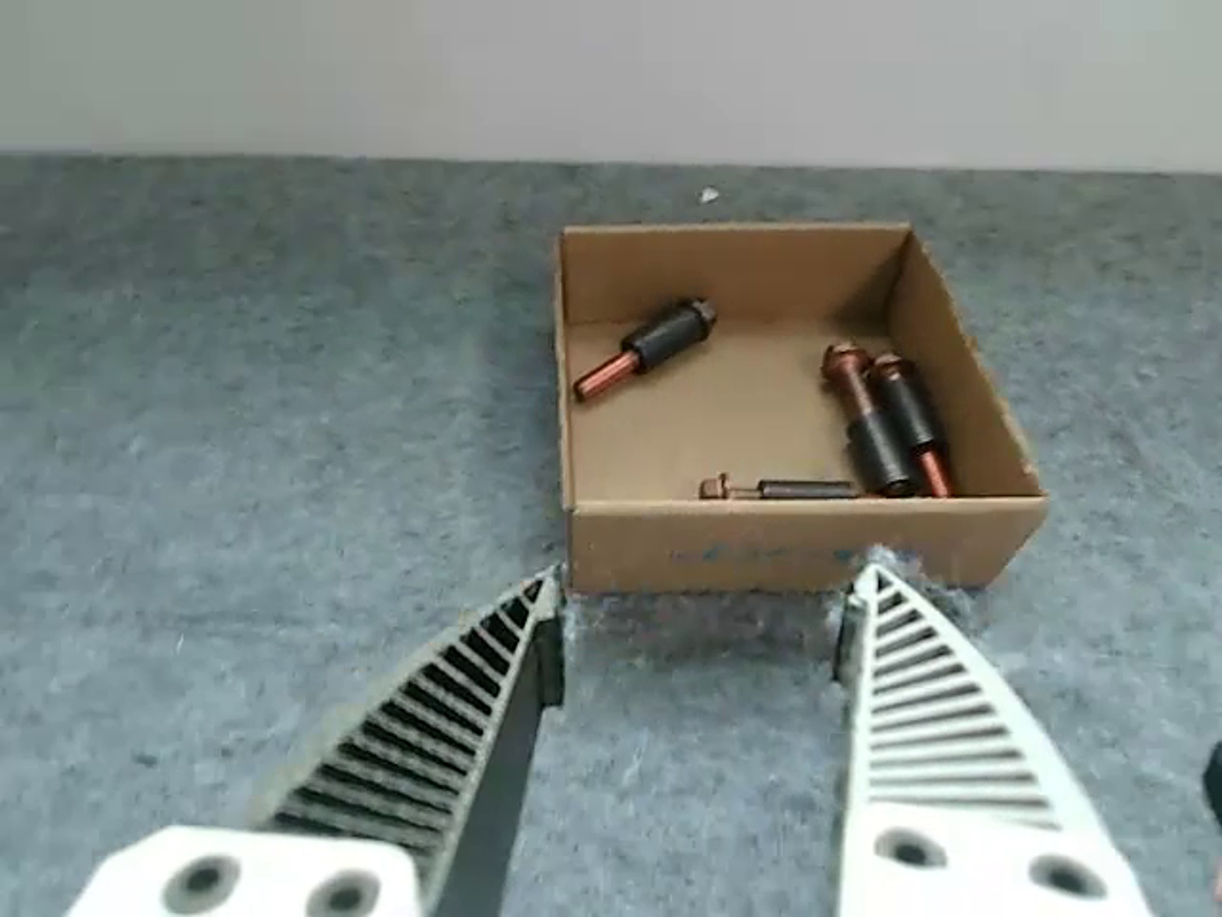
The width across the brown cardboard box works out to 17 centimetres.
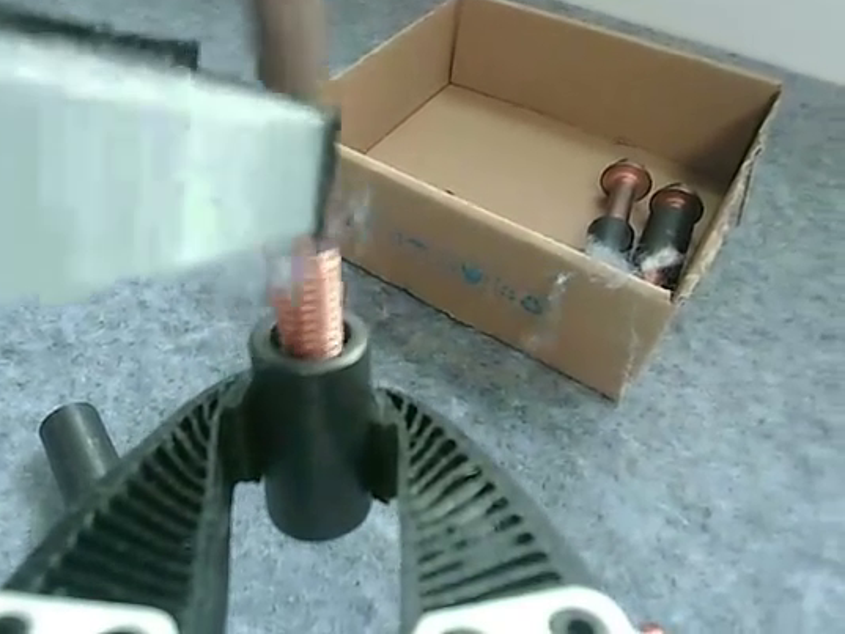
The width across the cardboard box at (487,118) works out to 16 centimetres.
